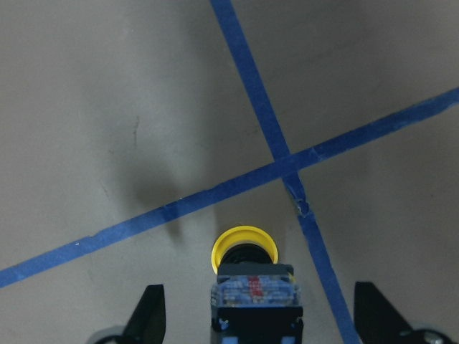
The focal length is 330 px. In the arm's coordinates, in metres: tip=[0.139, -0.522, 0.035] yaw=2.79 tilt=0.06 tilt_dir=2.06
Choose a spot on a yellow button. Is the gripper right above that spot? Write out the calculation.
Yellow button: pixel (245, 234)
Spot straight below the gripper: (257, 292)
Gap right in the image ~ -0.002 m
Gap up in the image ~ 0.016 m
Image right, in the arm's axes = (cos(yaw), sin(yaw)) = (cos(2.79), sin(2.79)) = (-0.939, 0.344)
Image up, in the arm's axes = (-sin(yaw), cos(yaw)) = (-0.344, -0.939)
Move = gap right * image right + gap up * image up = -0.002 * (-0.939, 0.344) + 0.016 * (-0.344, -0.939) = (-0.004, -0.016) m
Target = tip + move = (0.139, -0.522) + (-0.004, -0.016) = (0.135, -0.538) m
Distance to move = sqrt((-0.004)**2 + (-0.016)**2) = 0.016 m
Lined up (within 0.02 m)? 0.016 < 0.02, so yes
